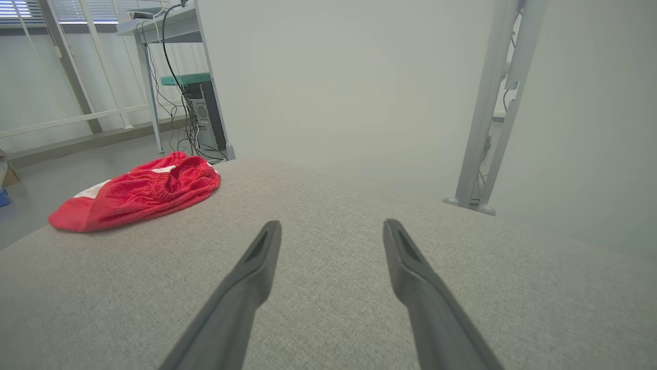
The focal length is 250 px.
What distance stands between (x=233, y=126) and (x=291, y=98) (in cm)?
38.7

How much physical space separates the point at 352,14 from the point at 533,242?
60.6 cm

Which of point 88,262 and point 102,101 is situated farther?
point 102,101

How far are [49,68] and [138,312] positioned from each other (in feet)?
7.93

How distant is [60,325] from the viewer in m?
0.20

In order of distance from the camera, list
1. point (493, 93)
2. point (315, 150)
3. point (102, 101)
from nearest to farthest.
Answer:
point (493, 93) < point (315, 150) < point (102, 101)

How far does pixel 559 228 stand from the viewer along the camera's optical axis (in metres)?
0.51

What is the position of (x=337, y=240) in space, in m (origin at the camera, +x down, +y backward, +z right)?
(0.039, -0.268, 0.010)

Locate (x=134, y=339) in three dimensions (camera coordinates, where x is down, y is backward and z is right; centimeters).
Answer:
(10.2, -18.4, -14.5)

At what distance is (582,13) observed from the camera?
1.221 ft

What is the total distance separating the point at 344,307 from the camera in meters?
0.19

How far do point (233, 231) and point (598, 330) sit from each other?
33.1cm

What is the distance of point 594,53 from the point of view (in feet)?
1.25

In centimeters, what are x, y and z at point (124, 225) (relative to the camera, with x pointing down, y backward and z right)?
(2.8, -32.4, -26.4)

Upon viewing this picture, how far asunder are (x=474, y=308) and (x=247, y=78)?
3.171ft

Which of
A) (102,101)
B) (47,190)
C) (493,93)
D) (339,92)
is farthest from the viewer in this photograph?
(102,101)

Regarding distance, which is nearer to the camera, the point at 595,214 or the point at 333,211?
the point at 333,211

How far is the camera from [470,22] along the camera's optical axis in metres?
0.46

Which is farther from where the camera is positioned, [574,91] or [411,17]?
[411,17]

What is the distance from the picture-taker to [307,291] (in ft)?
0.69

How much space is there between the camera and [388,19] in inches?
21.54

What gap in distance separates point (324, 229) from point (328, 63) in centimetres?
56.4

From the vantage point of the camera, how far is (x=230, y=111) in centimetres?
104.1
